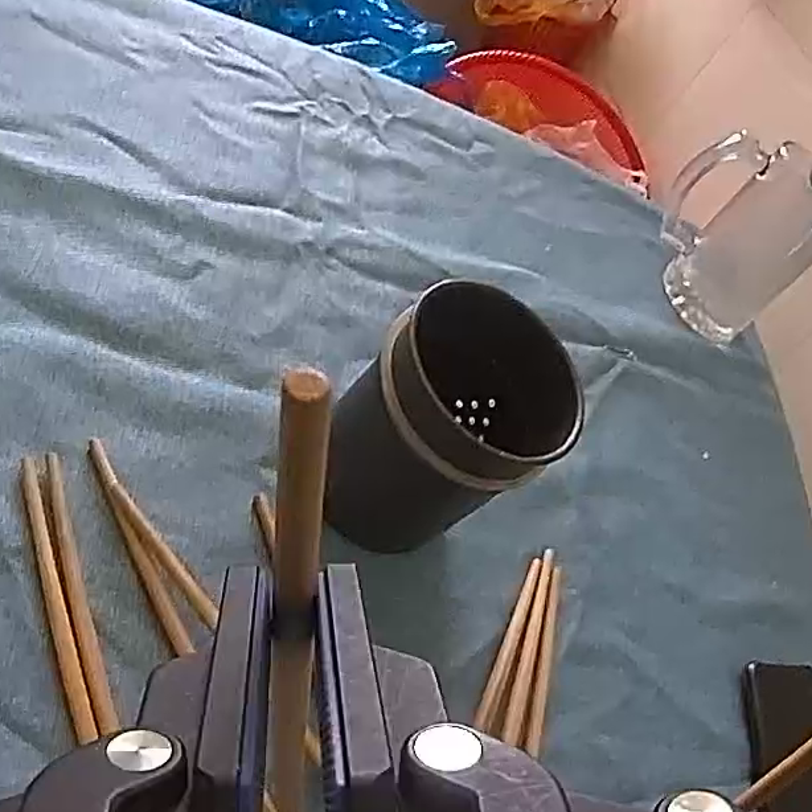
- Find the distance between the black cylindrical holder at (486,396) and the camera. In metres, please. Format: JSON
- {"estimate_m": 0.343}
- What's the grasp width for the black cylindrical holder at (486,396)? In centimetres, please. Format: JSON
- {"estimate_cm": 6.9}
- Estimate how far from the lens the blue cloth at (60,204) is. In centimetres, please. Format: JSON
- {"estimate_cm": 39.3}
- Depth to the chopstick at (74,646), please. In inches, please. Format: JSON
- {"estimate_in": 10.8}
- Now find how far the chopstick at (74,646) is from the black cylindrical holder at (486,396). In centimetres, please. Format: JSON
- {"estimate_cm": 19.6}
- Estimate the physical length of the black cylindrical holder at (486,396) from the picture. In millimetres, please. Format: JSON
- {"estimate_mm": 124}
